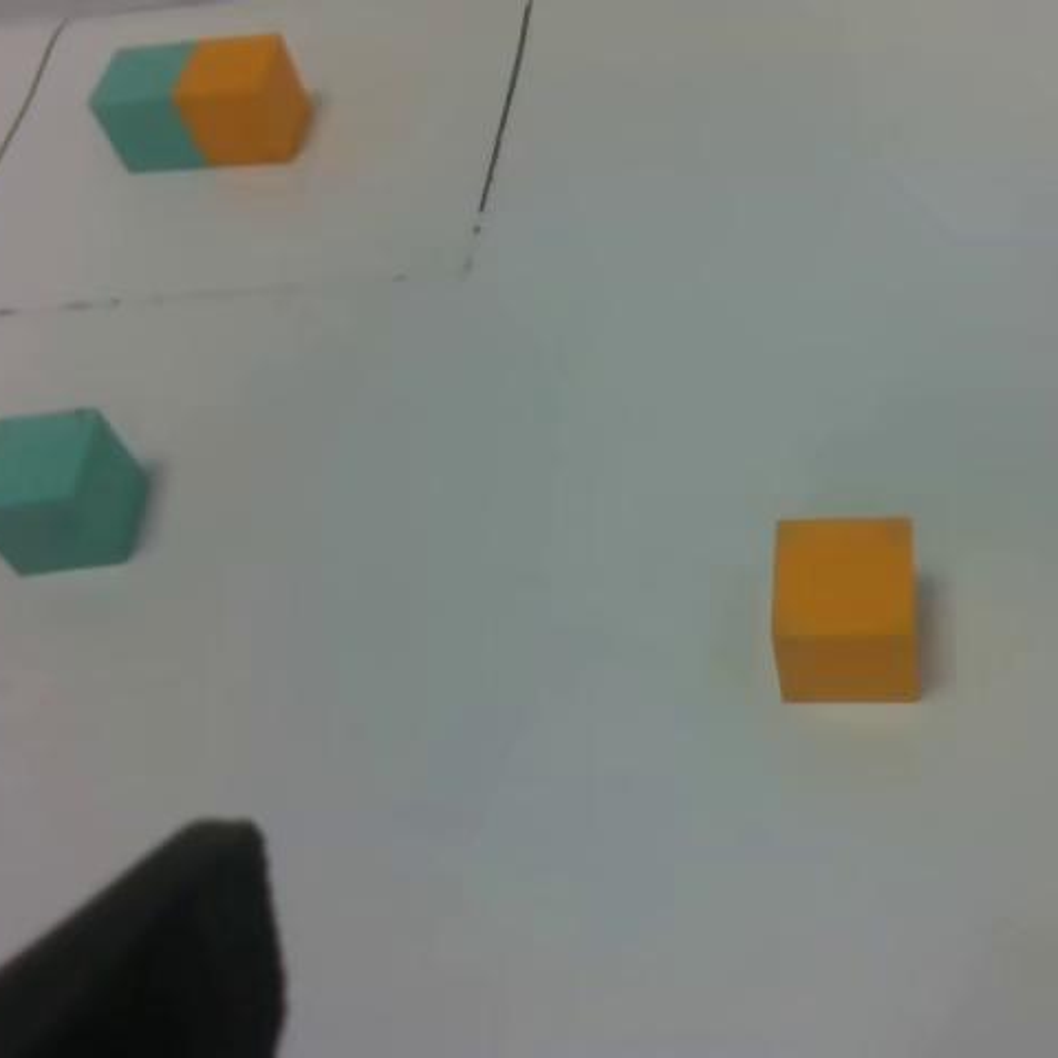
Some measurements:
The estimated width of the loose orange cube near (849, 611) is 4.1 cm.
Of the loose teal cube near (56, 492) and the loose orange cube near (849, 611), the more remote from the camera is the loose teal cube.
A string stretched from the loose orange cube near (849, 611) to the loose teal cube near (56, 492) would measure 26.4 cm.
